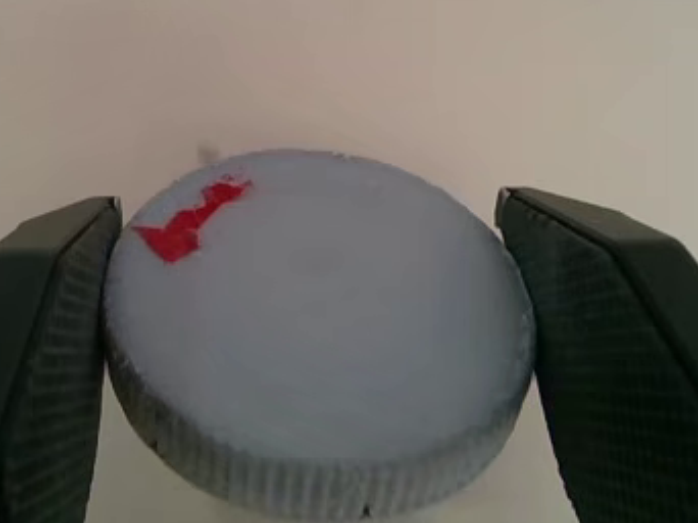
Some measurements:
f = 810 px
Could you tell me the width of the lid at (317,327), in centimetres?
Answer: I'd put it at 4.4 cm.
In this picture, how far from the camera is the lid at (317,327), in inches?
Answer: Maybe 3.2 in.
